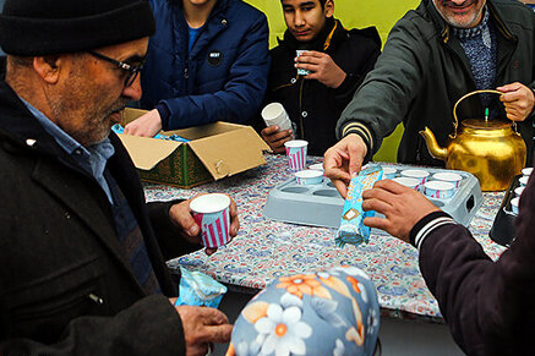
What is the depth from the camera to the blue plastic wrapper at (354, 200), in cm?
206.2
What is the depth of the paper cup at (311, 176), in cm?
257.6
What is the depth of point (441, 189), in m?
2.32
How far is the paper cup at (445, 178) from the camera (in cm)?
246.5
